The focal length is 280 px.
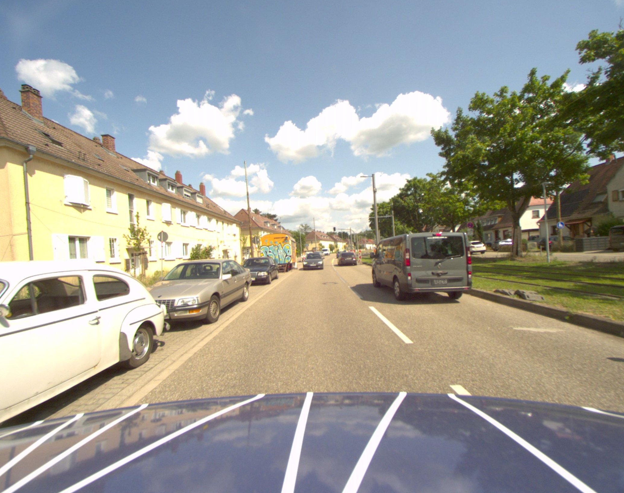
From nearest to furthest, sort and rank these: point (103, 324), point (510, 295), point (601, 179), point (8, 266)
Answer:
point (103, 324) → point (510, 295) → point (8, 266) → point (601, 179)

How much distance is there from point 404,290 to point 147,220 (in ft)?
59.7

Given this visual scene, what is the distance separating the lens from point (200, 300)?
571 cm

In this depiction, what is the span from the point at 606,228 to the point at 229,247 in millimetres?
37874

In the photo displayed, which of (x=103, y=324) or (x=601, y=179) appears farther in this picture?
(x=601, y=179)

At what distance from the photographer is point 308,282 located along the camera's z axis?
14.9m

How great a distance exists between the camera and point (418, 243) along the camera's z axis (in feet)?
21.6

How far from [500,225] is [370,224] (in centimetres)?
2662

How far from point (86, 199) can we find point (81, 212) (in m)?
0.76

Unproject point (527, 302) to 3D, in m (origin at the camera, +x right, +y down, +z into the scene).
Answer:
(5.21, 1.36, 6.67)

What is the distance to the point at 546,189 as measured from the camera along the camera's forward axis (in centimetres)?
1871

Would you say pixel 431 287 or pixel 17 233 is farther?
pixel 17 233

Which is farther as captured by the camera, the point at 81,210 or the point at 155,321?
the point at 81,210

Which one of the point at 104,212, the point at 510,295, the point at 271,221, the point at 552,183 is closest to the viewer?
the point at 510,295

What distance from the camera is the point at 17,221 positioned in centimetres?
1092

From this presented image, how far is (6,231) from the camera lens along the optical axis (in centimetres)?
1066

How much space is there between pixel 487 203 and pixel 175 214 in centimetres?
2708

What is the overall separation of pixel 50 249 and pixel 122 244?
434 cm

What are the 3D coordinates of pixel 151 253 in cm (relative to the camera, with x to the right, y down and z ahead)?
(-1143, 51, 1939)

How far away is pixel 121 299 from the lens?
12.9 feet

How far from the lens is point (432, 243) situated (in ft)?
21.9

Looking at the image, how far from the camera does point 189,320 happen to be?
5.38 metres

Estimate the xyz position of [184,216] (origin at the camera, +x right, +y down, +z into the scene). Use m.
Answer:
(-11.61, -2.65, 24.99)
